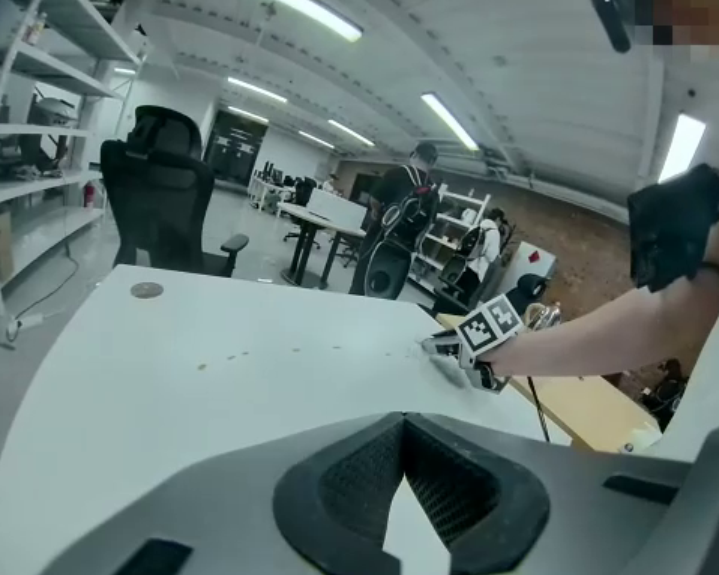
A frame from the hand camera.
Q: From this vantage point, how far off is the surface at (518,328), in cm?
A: The camera is 30.4 cm from the surface at (518,328).
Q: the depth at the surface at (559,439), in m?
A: The surface at (559,439) sits about 0.286 m away.
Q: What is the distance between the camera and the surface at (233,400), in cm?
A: Roughly 22.5 cm from the viewpoint.
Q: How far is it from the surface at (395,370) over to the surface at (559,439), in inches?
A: Roughly 14.7 in in a straight line.
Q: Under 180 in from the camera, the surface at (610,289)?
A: Yes.
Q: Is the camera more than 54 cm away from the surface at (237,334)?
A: No.
